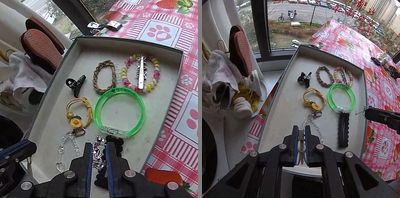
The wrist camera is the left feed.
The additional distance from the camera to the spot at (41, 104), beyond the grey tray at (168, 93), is 6.7 cm.
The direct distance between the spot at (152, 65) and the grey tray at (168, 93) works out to 5.3 cm.
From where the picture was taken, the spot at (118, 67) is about 24.2 cm away.
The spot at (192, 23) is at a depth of 20.6 cm.
